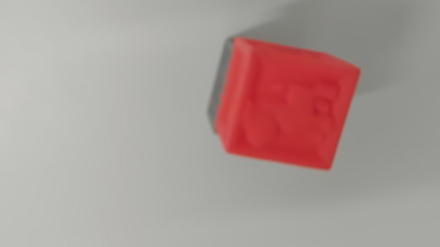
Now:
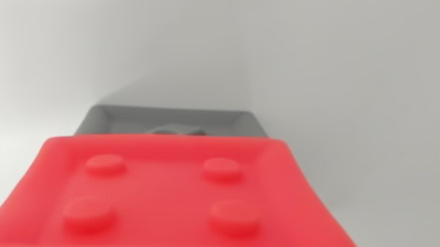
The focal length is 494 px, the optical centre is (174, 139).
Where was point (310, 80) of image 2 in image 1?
[334, 43]
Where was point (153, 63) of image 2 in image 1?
[260, 22]
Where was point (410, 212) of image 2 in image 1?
[370, 120]
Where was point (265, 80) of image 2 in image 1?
[312, 39]
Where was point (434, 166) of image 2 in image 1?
[385, 97]
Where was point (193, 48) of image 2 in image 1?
[281, 17]
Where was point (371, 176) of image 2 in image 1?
[354, 98]
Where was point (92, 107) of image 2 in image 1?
[227, 38]
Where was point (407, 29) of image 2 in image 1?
[383, 26]
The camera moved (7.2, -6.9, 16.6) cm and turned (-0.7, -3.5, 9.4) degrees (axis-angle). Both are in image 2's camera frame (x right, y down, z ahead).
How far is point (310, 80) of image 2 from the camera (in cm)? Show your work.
Same point in image 1: (334, 43)
Lens distortion: small
With the camera's turn undone = (334, 43) rotated by (0.7, 3.5, -9.4) degrees = (349, 7)
Shift in y = 7 − 80 = -73 px
Pixels from centre = 7 − 139 = -132 px
Depth = (focal length × move down − pixels from centre × move ahead) ÷ shift = (494 × (-6.9) − (-132) × 16.6) ÷ (-73) = (-3408.6 − (-2191.2)) ÷ (-73) = -1217.4 ÷ (-73) = 16.7 cm
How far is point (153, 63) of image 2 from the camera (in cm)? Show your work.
Same point in image 1: (260, 22)
Lens distortion: small
With the camera's turn undone = (260, 22) rotated by (0.7, 3.5, -9.4) degrees = (270, -1)
Shift in x = 270 − 153 = 117 px
Pixels from centre = 270 − 174 = 96 px
Depth = (focal length × move right − pixels from centre × move ahead) ÷ shift = (494 × 7.2 − 96 × 16.6) ÷ 117 = (3556.8 − 1593.6) ÷ 117 = 1963.2 ÷ 117 = 16.8 cm
